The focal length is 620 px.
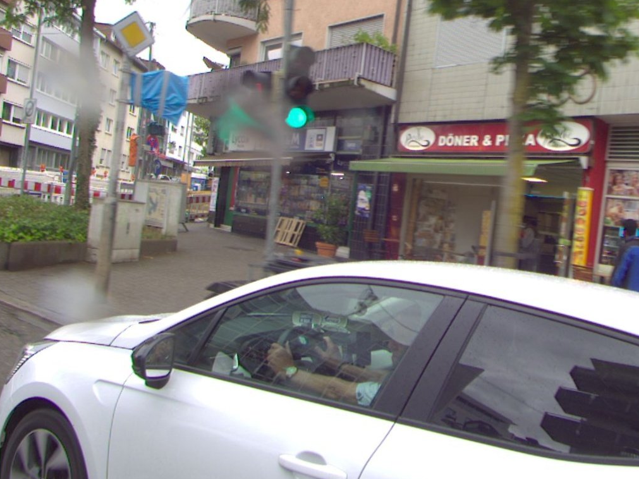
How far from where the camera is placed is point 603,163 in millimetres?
11722

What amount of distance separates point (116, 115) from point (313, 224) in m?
54.4

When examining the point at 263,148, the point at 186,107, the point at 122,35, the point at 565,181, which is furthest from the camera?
the point at 263,148

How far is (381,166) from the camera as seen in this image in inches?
544

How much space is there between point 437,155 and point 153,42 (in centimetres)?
856

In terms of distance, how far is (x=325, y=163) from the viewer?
18933 mm

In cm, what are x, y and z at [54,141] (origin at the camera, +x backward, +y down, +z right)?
(-5422, -773, -2152)

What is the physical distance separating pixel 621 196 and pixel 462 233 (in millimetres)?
3341

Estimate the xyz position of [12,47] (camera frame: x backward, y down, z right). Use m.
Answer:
(-47.04, -13.16, -21.48)

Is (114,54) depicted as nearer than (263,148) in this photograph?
No

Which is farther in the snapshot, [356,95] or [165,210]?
[356,95]

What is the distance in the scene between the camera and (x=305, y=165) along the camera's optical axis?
1965cm

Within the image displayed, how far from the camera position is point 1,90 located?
45.9m

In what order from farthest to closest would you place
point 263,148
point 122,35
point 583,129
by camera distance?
point 263,148, point 583,129, point 122,35

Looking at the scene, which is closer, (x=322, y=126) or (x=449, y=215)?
(x=449, y=215)

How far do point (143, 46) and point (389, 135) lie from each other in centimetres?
900

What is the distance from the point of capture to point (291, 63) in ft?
20.8

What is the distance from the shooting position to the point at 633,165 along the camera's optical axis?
11.4 m

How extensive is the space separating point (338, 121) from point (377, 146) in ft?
6.47

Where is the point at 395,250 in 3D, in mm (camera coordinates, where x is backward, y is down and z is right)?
(-15983, 273, 1981)

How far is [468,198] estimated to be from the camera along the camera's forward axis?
17.4 m

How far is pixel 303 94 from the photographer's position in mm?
6418

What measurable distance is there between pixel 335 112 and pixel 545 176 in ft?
20.6
